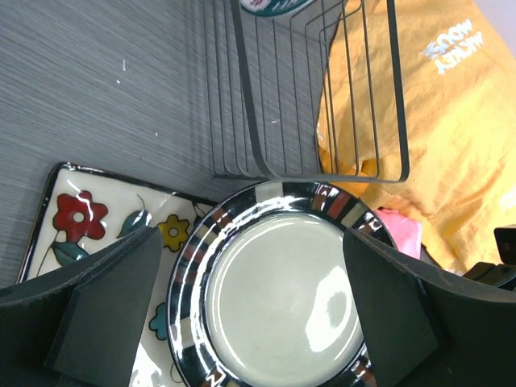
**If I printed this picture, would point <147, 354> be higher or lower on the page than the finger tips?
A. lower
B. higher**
A

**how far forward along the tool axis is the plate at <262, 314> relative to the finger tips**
1.7 cm

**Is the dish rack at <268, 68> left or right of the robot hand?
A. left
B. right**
B

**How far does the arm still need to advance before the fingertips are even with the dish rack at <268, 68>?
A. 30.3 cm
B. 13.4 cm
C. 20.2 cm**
A

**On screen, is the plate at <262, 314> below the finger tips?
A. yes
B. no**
A

